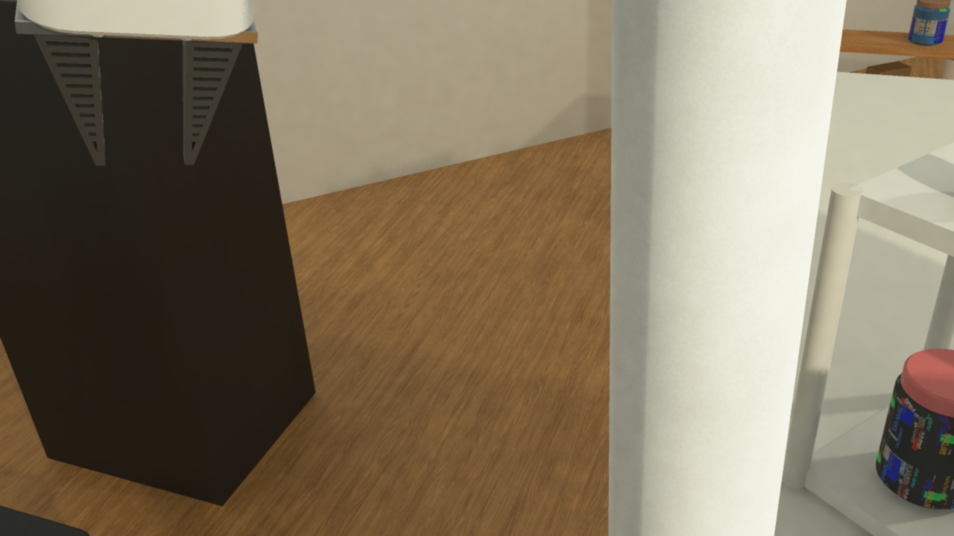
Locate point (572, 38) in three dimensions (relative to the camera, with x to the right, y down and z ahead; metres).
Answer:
(0.363, -0.879, 3.440)

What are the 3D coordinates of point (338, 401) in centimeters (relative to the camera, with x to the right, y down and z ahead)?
(-34.9, 33.8, 227.1)

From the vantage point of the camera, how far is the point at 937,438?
647mm

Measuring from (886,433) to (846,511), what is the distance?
0.227 ft

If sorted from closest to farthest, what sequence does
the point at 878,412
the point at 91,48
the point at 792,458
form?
the point at 91,48 < the point at 792,458 < the point at 878,412

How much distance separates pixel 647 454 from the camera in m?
0.23

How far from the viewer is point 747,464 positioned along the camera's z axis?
0.23 metres

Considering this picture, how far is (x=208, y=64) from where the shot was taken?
396 mm

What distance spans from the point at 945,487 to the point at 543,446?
4.805ft

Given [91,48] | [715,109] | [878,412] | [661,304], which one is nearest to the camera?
[715,109]

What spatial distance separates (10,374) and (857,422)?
229.3cm

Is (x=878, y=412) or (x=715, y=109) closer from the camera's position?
(x=715, y=109)

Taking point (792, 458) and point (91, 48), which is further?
point (792, 458)

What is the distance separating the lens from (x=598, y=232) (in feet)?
9.70

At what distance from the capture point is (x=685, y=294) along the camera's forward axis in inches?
7.98

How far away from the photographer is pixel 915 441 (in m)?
0.66

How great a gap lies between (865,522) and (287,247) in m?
1.58

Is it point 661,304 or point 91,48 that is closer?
point 661,304

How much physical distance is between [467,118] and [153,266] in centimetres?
192.0

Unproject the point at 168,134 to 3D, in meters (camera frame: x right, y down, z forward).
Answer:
(-0.559, -0.242, 1.628)

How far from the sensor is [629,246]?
209 mm

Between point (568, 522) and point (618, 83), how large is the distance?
5.896 ft

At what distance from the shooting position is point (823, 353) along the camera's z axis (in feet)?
2.17
